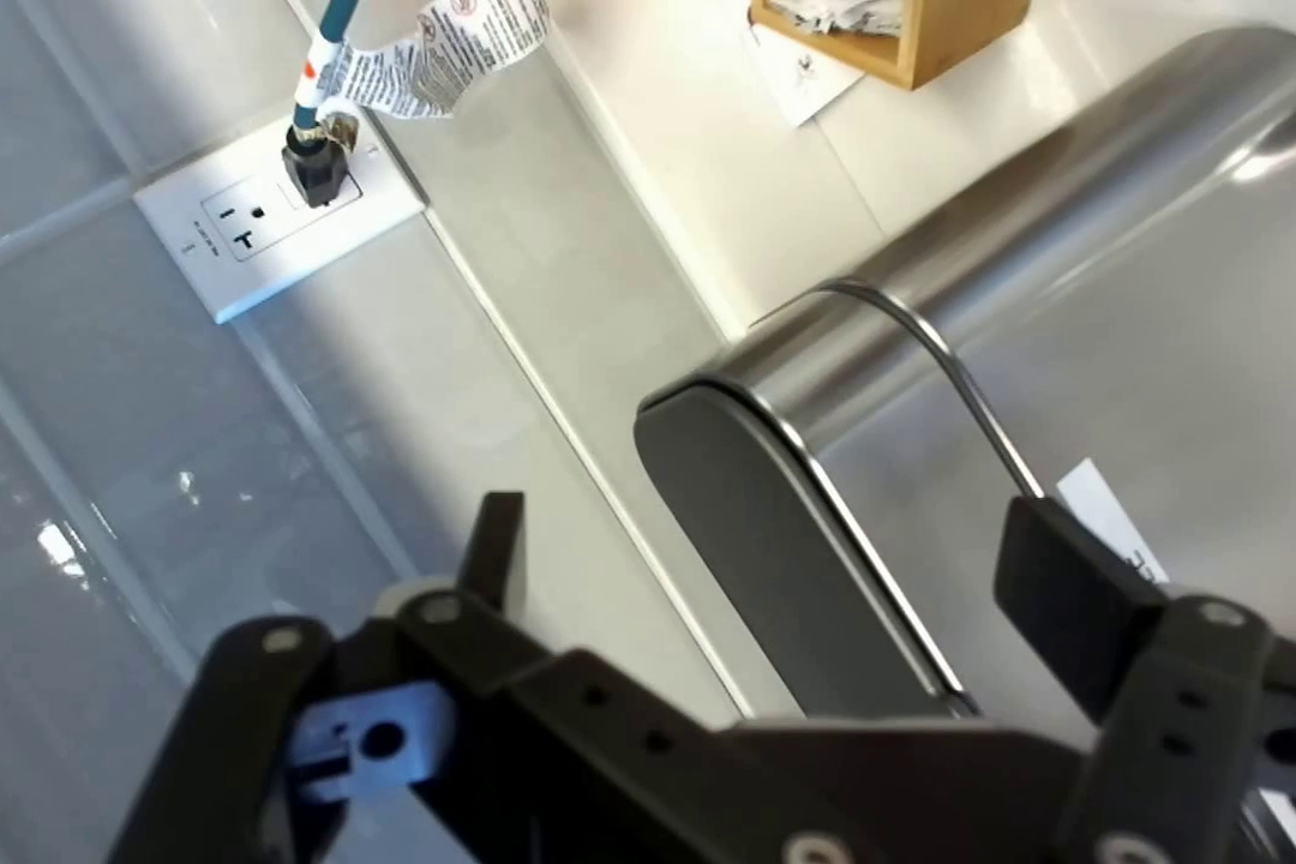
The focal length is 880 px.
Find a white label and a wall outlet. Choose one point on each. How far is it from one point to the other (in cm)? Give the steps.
White label: at (403, 79), depth ≈ 34.0 cm
Wall outlet: at (249, 241), depth ≈ 41.3 cm
Difference in the image plane ≈ 10.0 cm
Depth difference = 41.3 - 34.0 = 7.3 cm
Total distance = √(difference in the image plane² + depth difference²) = √(10.0² + 7.3²) = 12.4 cm
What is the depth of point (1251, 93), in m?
0.256
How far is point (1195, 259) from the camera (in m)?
0.239
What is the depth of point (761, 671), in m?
0.465
